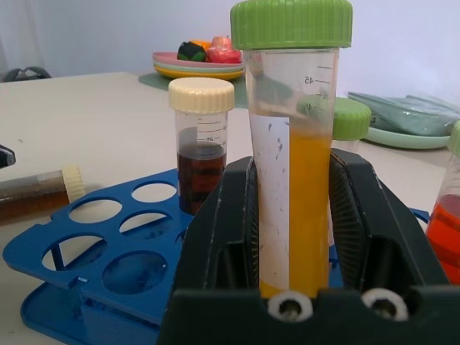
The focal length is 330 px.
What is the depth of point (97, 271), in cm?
14.6
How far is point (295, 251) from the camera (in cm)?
9.7
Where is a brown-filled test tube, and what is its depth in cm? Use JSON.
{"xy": [37, 194], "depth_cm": 23.8}
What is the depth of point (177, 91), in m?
0.160
